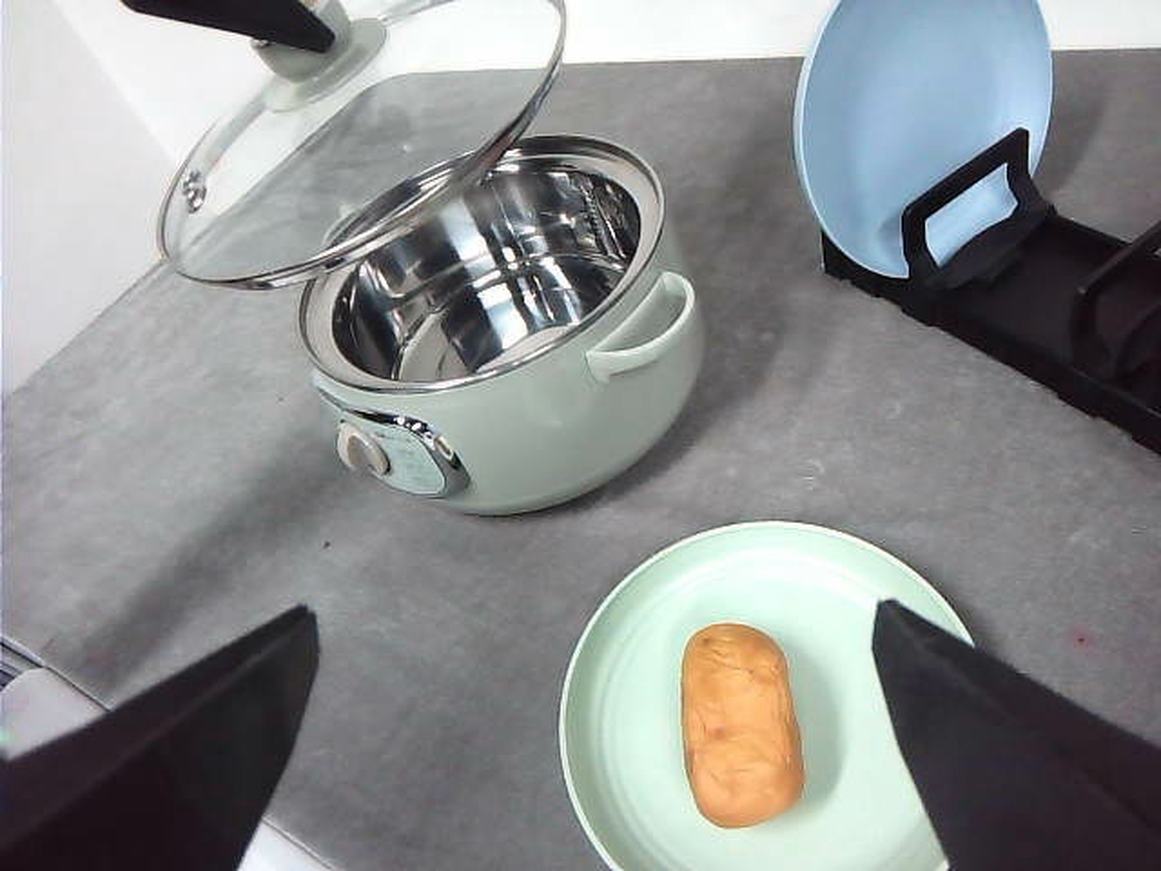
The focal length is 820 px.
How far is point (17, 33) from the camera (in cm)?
128.7
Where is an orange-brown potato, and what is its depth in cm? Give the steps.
Location: (742, 724)
Edge pixels: (730, 624), (750, 826)
Apparent size = sqrt((750 - 730)^2 + (826 - 624)^2) = 203 px
Actual size ≈ 8.8 cm
Distance from the camera = focal length * actual size / apparent size = 820 * 8.8 / 203 = 35.5 cm
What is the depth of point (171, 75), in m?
1.366
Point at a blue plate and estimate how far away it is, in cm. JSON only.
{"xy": [926, 127], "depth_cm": 53.5}
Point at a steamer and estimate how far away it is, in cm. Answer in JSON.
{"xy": [546, 418], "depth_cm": 45.0}
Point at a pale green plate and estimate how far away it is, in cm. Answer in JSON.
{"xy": [635, 674], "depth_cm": 43.2}
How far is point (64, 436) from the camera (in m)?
0.747
